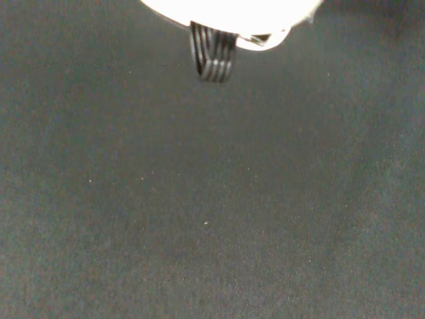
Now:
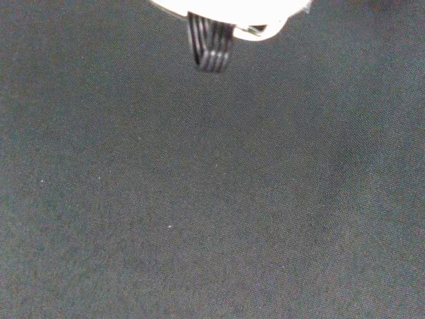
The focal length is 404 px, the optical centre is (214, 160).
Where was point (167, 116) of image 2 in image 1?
[204, 124]
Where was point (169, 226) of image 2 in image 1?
[205, 223]
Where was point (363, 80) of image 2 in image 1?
[380, 94]
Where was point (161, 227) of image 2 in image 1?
[197, 224]
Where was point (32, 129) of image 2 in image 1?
[81, 134]
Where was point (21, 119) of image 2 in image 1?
[72, 125]
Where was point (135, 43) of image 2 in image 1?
[177, 60]
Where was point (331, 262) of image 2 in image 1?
[353, 256]
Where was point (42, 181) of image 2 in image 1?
[90, 180]
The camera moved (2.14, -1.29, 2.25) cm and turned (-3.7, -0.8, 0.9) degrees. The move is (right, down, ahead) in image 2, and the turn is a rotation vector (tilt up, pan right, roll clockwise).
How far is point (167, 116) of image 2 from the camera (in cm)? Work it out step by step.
Match in image 1: (204, 124)
Lens distortion: small
Corrected for the turn = (204, 124) rotated by (3.7, 0.8, -0.9) degrees = (209, 98)
Disparity in x = 209 - 167 = 42 px
Pixels from centre = 209 - 214 = -5 px
Depth = (focal length * move right - pixels from centre * move ahead) / disparity = (404 * 2.14 - (-5) * 2.25) / 42 = (864.56 - (-11.25)) / 42 = 875.81 / 42 = 20.9 cm
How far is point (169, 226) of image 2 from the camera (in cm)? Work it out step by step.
Match in image 1: (205, 223)
Lens distortion: small
Corrected for the turn = (205, 223) rotated by (3.7, 0.8, -0.9) degrees = (211, 197)
Disparity in x = 211 - 169 = 42 px
Pixels from centre = 211 - 214 = -3 px
Depth = (focal length * move right - pixels from centre * move ahead) / disparity = (404 * 2.14 - (-3) * 2.25) / 42 = (864.56 - (-6.75)) / 42 = 871.31 / 42 = 20.7 cm
